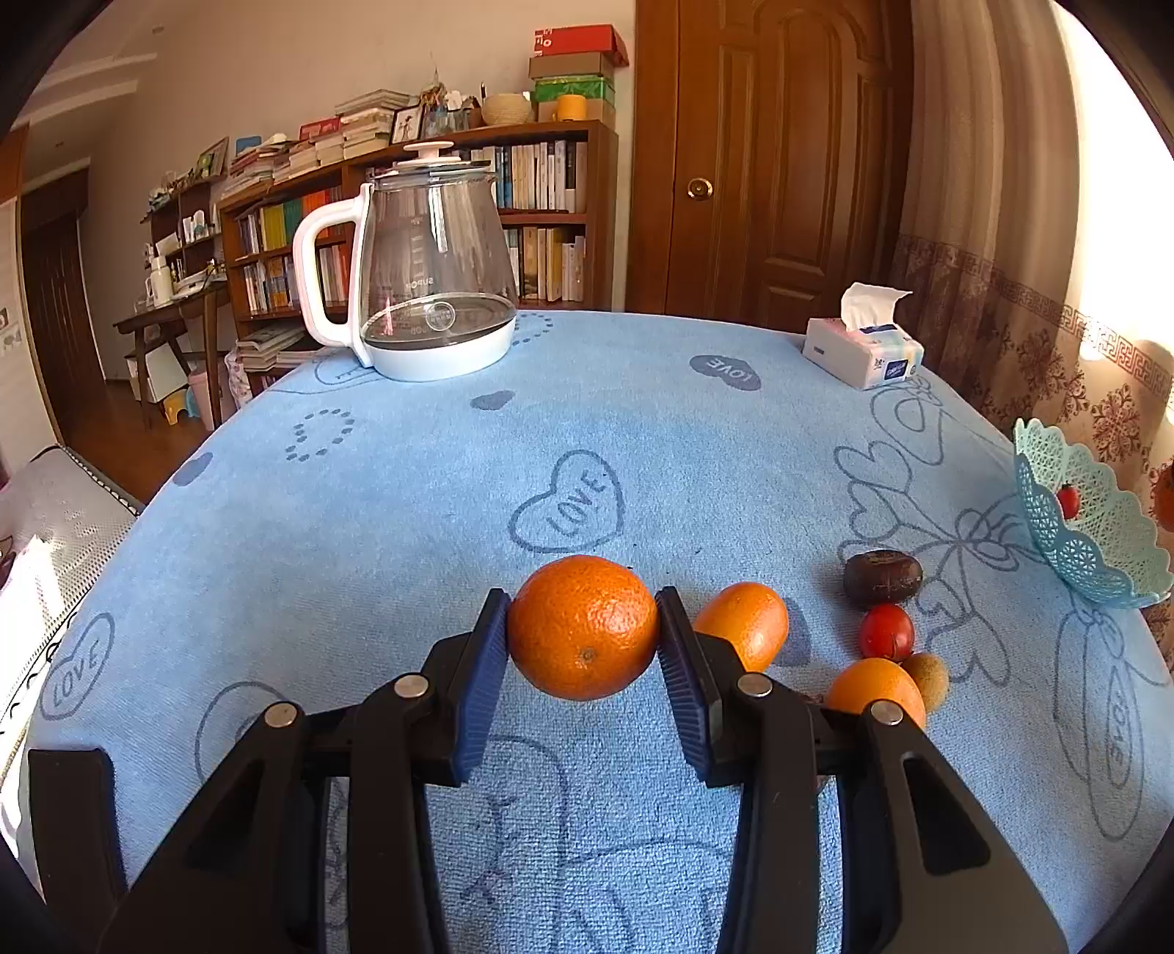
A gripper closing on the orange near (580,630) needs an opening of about 0.04 m.
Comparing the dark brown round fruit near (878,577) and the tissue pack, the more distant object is the tissue pack.
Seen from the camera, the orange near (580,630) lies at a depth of 0.10 m.
